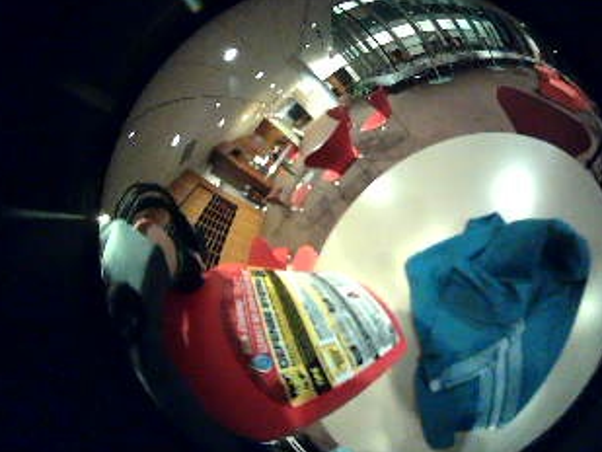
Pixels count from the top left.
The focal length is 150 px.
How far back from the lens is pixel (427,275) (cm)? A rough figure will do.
17 cm
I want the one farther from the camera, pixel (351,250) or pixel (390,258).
Pixel (351,250)
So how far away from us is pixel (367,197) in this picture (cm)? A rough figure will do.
42 cm
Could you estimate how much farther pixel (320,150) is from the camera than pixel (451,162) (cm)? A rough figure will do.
80 cm
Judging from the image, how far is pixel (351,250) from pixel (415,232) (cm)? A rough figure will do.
18 cm
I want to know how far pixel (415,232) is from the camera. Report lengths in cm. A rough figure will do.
25 cm
